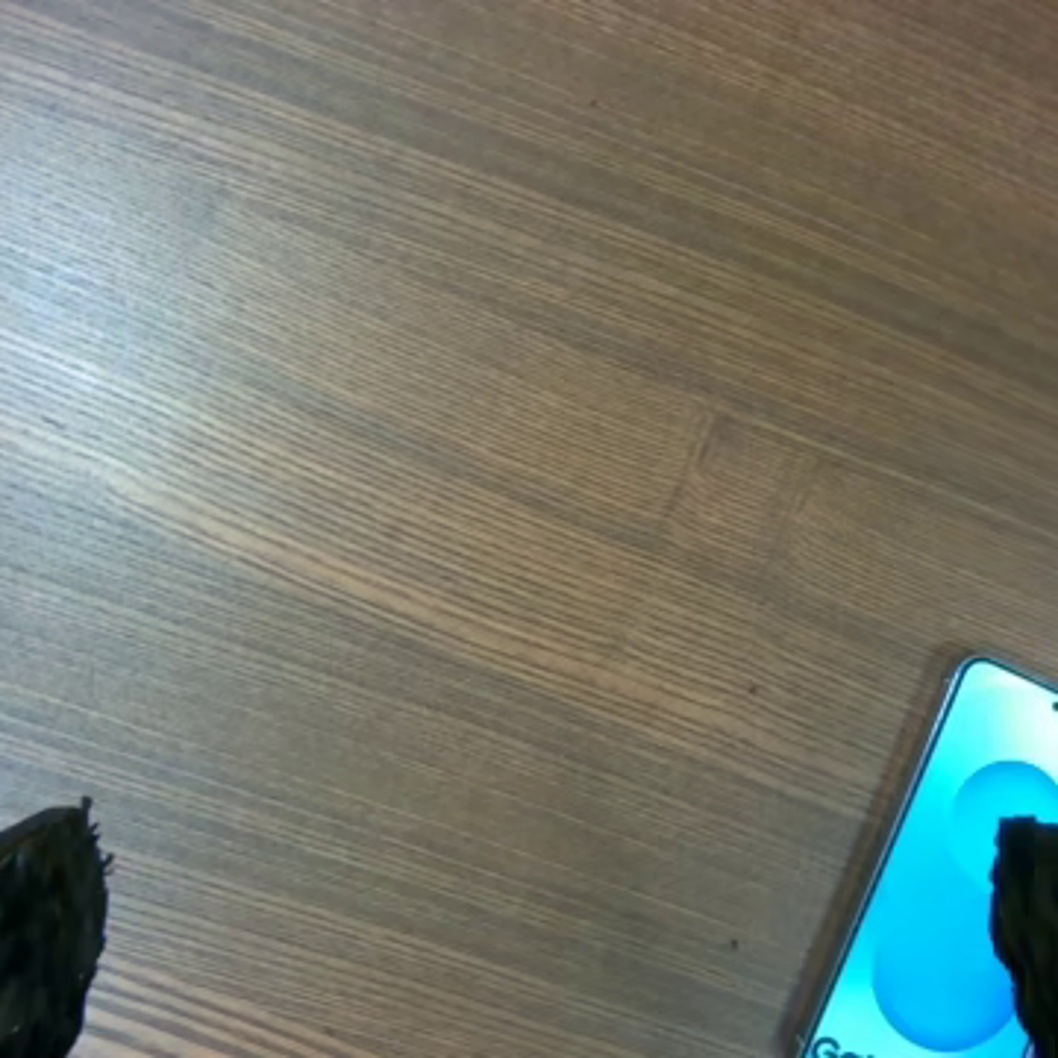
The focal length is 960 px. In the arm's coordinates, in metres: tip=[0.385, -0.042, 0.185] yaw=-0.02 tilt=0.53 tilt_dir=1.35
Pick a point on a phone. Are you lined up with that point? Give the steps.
Phone: at (1030, 753)
Where the gripper would land: (486, 680)
Error right in the picture ≈ 0.175 m
Error up in the picture ≈ -0.025 m
Picture right, in the arm's axes = (cos(yaw), sin(yaw)) = (cos(-0.02), sin(-0.02)) = (1.000, -0.020)
Picture up, in the arm's axes = (-sin(yaw), cos(yaw)) = (0.020, 1.000)
Move = error right × picture right + error up × picture up = 0.175 × (1.000, -0.020) + (-0.025) × (0.020, 1.000) = (0.174, -0.029) m
New position = tip + move = (0.385, -0.042) + (0.174, -0.029) = (0.559, -0.071) m
Length of the move = √(0.174² + (-0.029)²) = 0.176 m
Lined up (within 0.02 m)? 0.176 ≥ 0.02, so no
